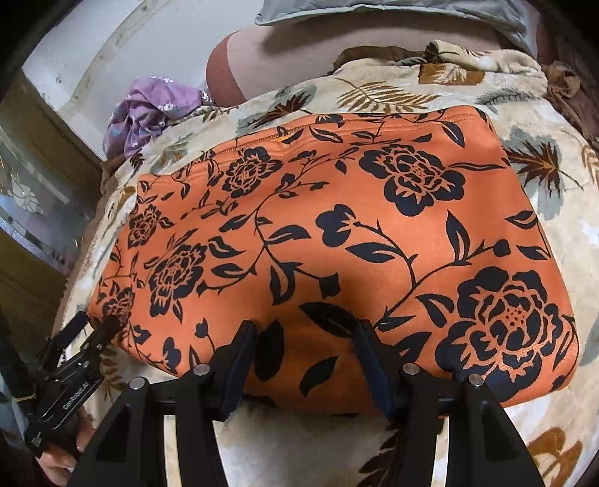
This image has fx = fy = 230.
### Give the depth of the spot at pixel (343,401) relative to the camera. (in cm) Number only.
9.4

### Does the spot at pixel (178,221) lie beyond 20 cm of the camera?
yes

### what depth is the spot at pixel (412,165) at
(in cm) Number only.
14.7

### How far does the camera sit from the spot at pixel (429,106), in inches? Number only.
8.1

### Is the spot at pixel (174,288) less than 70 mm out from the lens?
no

